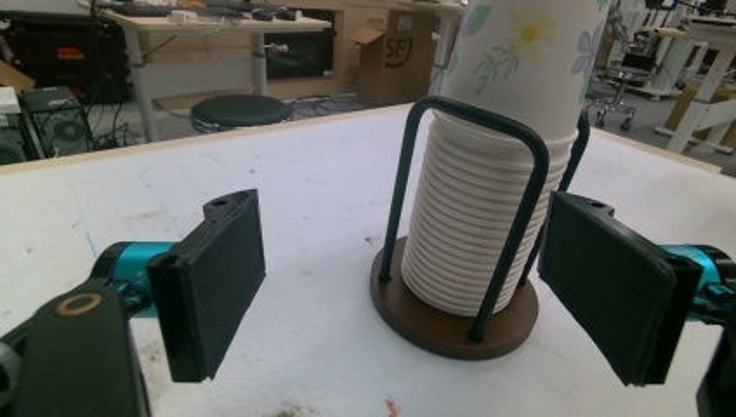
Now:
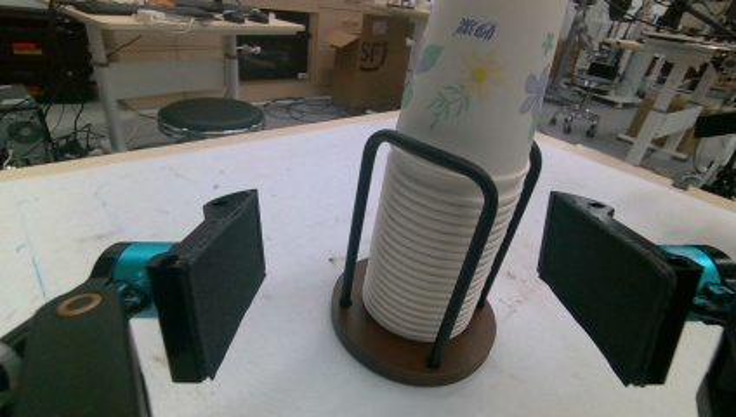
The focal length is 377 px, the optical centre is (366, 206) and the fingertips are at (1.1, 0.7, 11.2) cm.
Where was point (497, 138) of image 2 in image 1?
[547, 99]
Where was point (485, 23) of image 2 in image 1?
out of view
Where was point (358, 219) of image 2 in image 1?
[399, 193]
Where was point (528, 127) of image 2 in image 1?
[579, 89]
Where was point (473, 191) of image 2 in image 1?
[521, 156]
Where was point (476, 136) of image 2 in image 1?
[526, 98]
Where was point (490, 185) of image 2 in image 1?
[541, 146]
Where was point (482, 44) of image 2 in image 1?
[532, 1]
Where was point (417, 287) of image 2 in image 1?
[459, 259]
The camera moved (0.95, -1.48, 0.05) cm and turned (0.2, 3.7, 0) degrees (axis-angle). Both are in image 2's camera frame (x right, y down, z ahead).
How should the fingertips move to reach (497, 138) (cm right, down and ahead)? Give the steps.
In image 1: (547, 99)
Lens distortion: small
Without the rotation = (547, 99) rotated by (-0.2, -3.7, 0) degrees = (518, 103)
Disparity in y = 103 - 138 = -35 px
Pixels from centre = 103 - 206 = -103 px
Depth = (focal length · move down - pixels from centre · move ahead) / disparity = (377 · (-1.48) - (-103) · 0.05) / (-35) = (-557.96 - (-5.15)) / (-35) = -552.81 / (-35) = 15.8 cm
Right of the camera = (x - centre x) · depth / focal length = (497 - 366) · 15.8 / 377 = 5.5 cm
Down from the camera = (y - centre y) · depth / focal length = (138 - 206) · 15.8 / 377 = -2.8 cm
Offset = (right, down, depth) - fingertips = (5.5, -2.8, 15.8) - (1.1, 0.7, 11.2) = (4.4, -3.5, 4.6) cm
If I closed now, would that point be between the fingertips? no
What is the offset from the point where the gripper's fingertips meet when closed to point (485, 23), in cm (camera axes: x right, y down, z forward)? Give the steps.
In image 1: out of view, so can't triangulate
Depth by eye ≈ 14.2 cm
Right of the camera = (x - centre x) · depth / focal length = (485 - 366) · 14.2 / 377 = 4.5 cm
Down from the camera = (y - centre y) · depth / focal length = (23 - 206) · 14.2 / 377 = -6.9 cm
Offset = (right, down, depth) - fingertips = (4.5, -6.9, 14.2) - (1.1, 0.7, 11.2) = (3.4, -7.6, 3.0) cm
If I closed now, would that point be between the fingertips? no
